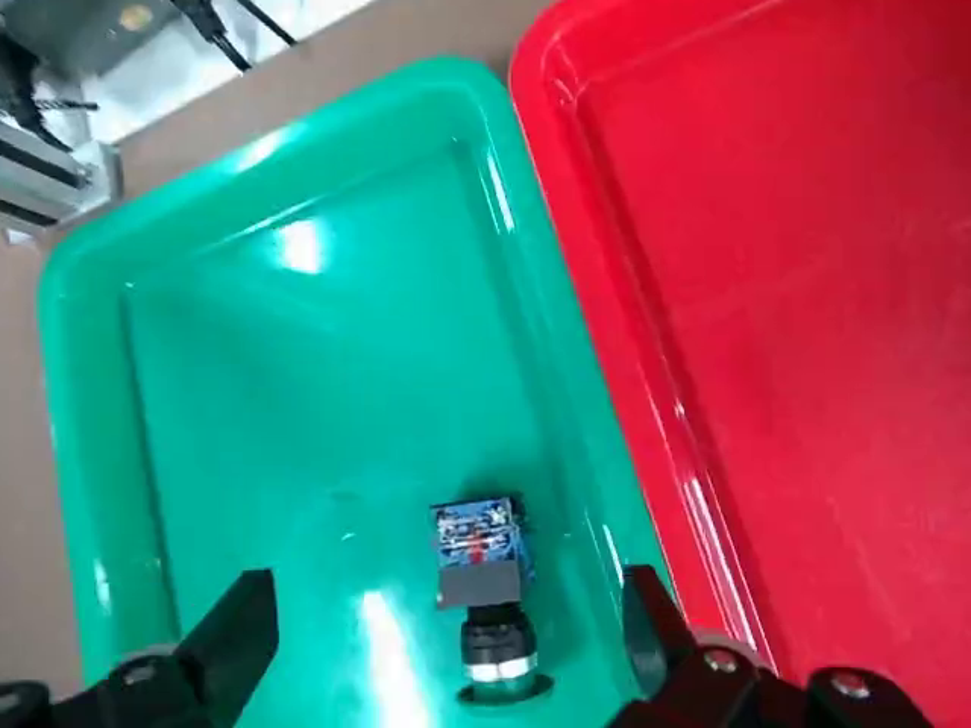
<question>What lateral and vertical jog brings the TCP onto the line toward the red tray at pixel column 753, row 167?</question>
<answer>Roughly 11.8 centimeters to the right and 12.6 centimeters up.</answer>
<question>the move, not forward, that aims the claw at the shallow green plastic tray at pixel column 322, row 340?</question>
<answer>Roughly 7.2 centimeters to the left and 5.2 centimeters up.</answer>
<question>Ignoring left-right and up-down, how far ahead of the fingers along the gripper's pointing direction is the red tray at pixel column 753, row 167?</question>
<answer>10.1 centimeters ahead.</answer>
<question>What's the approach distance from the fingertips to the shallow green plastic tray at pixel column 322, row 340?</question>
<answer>The shallow green plastic tray at pixel column 322, row 340: 13.7 centimeters.</answer>
